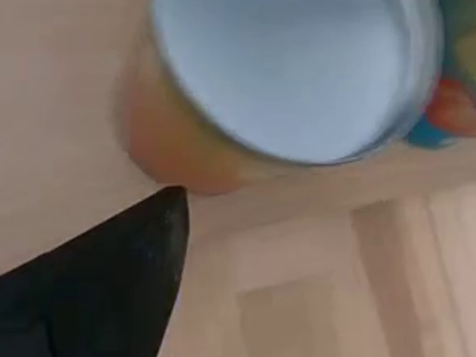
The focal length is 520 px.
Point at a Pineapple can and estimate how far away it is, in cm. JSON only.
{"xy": [285, 32], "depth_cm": 11.1}
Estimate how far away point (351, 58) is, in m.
0.115
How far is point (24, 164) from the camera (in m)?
0.168
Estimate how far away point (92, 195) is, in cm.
17.4
